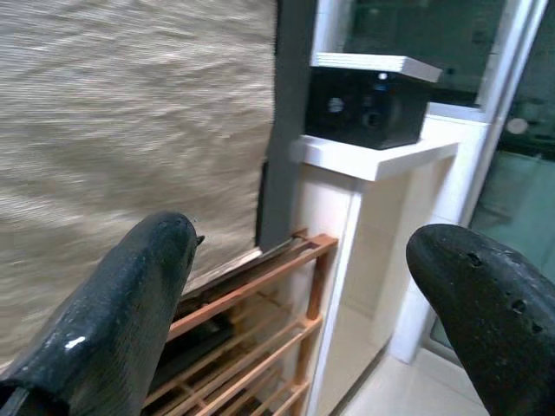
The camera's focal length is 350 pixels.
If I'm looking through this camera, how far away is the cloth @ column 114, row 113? About 263 mm from the camera.
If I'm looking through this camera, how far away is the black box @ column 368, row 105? About 632 mm from the camera.
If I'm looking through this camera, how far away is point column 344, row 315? About 724 mm from the camera.
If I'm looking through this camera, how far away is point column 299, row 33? About 405 mm from the camera.
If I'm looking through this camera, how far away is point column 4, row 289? About 246 mm from the camera.
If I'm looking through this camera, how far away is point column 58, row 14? About 221 mm from the camera.
